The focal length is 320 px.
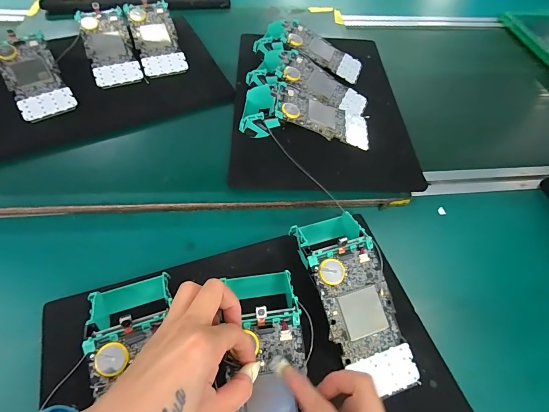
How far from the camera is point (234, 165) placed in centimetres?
40.2

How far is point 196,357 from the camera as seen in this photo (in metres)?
0.19

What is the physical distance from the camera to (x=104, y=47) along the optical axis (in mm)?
491

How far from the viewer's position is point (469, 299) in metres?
0.37

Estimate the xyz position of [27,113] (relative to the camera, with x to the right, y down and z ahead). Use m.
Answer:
(-0.329, -0.123, 0.421)

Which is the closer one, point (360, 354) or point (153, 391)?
point (153, 391)

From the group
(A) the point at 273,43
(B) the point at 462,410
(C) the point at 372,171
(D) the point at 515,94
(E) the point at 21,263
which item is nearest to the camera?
(B) the point at 462,410

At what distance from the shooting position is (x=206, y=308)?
23.0cm

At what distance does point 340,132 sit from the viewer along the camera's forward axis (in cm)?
41.6

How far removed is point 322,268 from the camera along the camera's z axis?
0.30 metres

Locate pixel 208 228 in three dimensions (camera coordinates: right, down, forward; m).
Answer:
(-0.078, 0.027, 0.372)

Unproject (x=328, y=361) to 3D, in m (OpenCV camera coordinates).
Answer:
(0.048, 0.138, 0.281)

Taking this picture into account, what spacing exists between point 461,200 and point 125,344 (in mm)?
415

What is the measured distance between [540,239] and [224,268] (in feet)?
1.26

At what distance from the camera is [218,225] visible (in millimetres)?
375

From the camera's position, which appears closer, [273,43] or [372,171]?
[372,171]

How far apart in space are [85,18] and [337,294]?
0.55 meters

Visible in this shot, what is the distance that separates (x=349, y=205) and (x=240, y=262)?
6.04 inches

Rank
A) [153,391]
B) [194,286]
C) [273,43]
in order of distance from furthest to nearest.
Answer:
1. [273,43]
2. [194,286]
3. [153,391]

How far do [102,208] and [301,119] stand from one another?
10.41 inches

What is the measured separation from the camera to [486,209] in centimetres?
41.0

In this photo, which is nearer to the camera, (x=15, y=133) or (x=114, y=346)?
(x=114, y=346)

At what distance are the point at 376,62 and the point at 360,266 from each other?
40.7 centimetres
